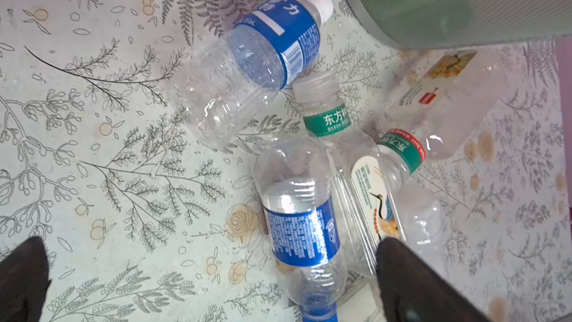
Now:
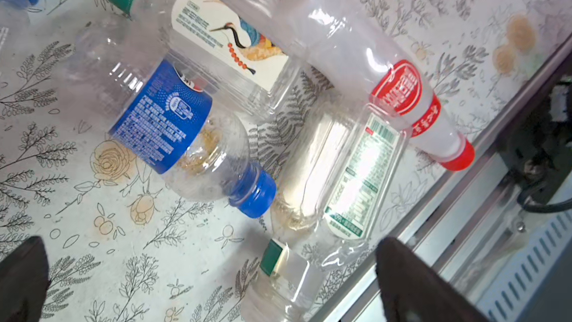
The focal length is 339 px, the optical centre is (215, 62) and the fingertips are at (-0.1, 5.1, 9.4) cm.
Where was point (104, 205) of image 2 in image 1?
[219, 251]
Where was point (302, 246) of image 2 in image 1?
out of view
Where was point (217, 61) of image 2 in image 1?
[361, 216]
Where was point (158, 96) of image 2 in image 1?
[325, 215]
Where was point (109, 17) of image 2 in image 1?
[286, 120]
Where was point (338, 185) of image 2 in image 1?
out of view
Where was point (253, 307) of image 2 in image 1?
out of view
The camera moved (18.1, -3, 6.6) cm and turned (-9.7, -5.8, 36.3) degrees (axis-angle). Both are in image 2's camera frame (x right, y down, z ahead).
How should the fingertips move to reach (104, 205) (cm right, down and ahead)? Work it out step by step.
Match in image 1: (219, 251)
Lens distortion: small
Without the rotation = (219, 251) rotated by (9.7, 5.8, -36.3) degrees = (339, 142)
Disparity in x = 339 - 104 = 235 px
Pixels from centre = 339 - 215 = 124 px
Depth = (focal length · move right - pixels from centre · move ahead) / disparity = (339 · 18.1 - 124 · 6.6) / 235 = (6135.9 - 818.4) / 235 = 5317.5 / 235 = 22.6 cm
Right of the camera ≈ -7.3 cm
Down from the camera ≈ 8.9 cm
Offset = (right, down, depth) - fingertips = (-7.3, 8.9, 22.6) - (-0.1, 5.1, 9.4) = (-7.2, 3.8, 13.2) cm
Between the fingers? no
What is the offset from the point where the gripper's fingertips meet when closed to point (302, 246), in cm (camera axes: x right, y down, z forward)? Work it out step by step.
Match in image 1: out of view, so can't triangulate
Estimated depth ≈ 22.0 cm
Right of the camera ≈ 5.7 cm
Down from the camera ≈ 11.1 cm
Offset = (right, down, depth) - fingertips = (5.7, 11.1, 22.0) - (-0.1, 5.1, 9.4) = (5.8, 6.0, 12.6) cm
Between the fingers? no
